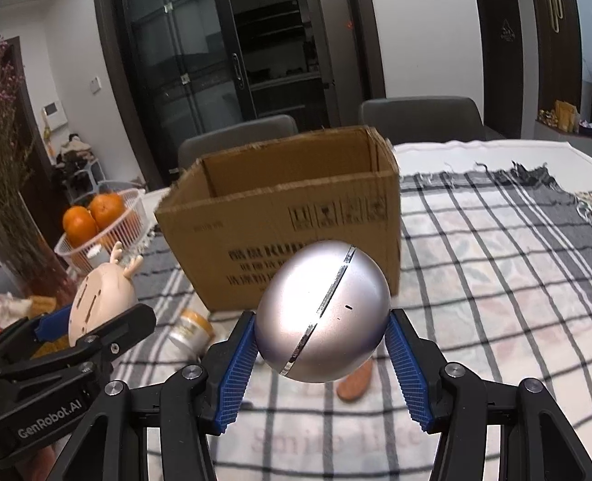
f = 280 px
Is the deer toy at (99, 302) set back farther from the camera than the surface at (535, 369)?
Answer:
nope
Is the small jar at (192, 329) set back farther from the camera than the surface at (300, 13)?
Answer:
nope
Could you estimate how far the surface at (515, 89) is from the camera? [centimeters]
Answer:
195.1cm
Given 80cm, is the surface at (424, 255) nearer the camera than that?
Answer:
yep
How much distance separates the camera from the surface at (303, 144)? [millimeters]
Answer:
341mm
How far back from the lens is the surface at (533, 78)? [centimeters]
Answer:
158.3cm
